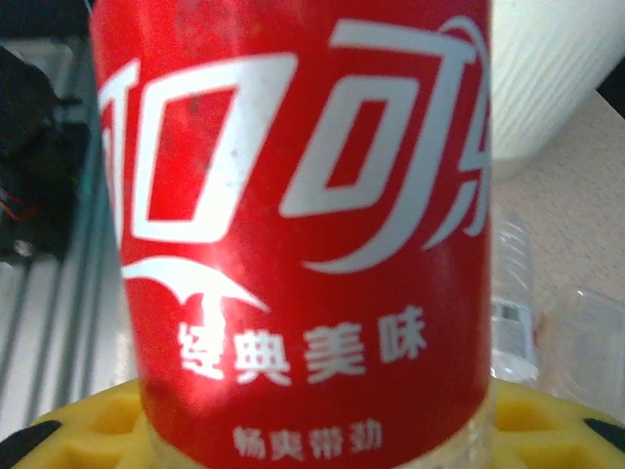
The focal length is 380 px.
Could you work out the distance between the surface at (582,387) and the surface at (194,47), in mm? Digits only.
355
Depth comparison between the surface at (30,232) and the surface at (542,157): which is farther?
surface at (542,157)
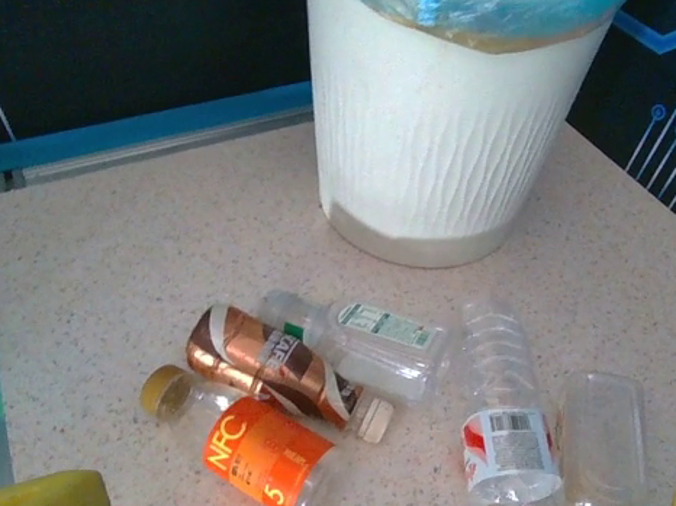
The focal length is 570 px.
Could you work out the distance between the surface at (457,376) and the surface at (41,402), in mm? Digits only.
338
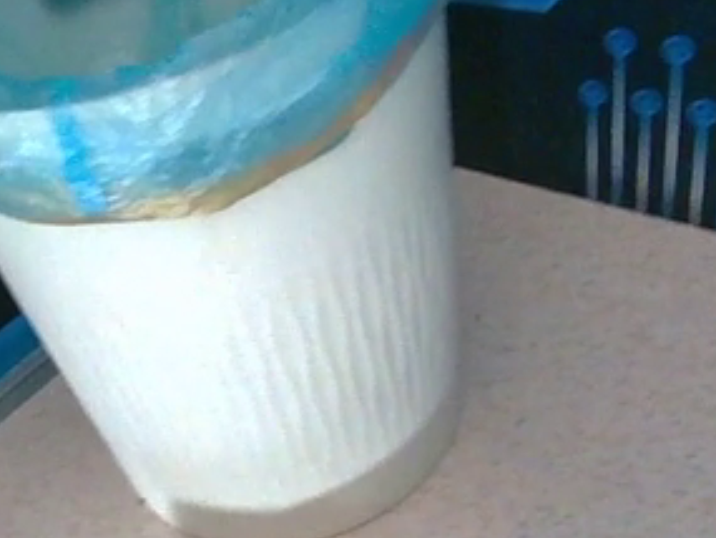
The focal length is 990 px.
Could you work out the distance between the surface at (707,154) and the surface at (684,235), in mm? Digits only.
58
